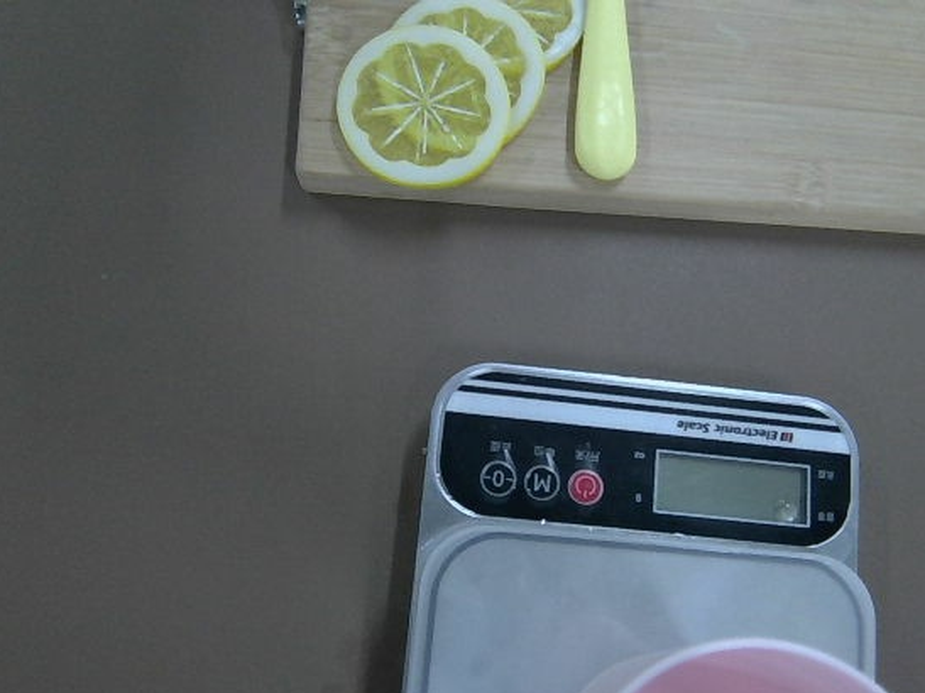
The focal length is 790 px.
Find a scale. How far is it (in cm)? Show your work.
Position in the image: (614, 519)
Opposite edges: (415, 584), (873, 630)
Size in the image = sqrt((873 - 415)^2 + (630 - 584)^2) = 460 px
Physical size: about 14.3 cm
Depth = focal length * physical size / size in the image = 790 * 14.3 / 460 = 24.6 cm
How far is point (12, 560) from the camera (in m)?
0.26
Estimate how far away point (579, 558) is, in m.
0.24
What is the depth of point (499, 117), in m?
0.27
